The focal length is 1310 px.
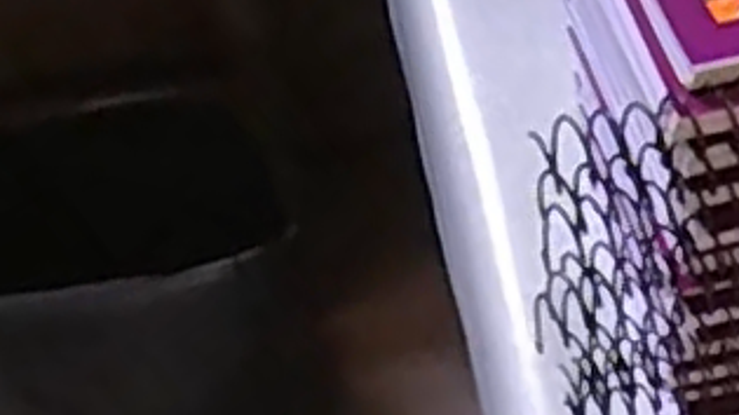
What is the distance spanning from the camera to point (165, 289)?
1.007 metres

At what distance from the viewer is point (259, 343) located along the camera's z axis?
3.757ft

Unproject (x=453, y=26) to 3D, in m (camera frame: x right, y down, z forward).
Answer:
(0.032, -0.067, 0.487)

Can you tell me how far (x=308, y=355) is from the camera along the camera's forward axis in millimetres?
1167

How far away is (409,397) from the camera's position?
1.189 meters

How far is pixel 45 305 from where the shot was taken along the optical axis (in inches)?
39.34

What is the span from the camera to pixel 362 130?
3.750ft

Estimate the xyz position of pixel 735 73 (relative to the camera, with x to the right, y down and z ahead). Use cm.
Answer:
(6.3, -2.3, 22.2)

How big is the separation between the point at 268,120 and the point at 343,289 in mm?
174

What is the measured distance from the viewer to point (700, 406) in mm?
320

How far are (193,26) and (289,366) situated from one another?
349 mm

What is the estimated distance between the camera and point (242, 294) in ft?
3.699

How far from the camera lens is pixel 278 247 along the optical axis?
111.5 cm

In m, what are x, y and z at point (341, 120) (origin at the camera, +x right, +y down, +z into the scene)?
(-0.023, -0.075, 1.136)
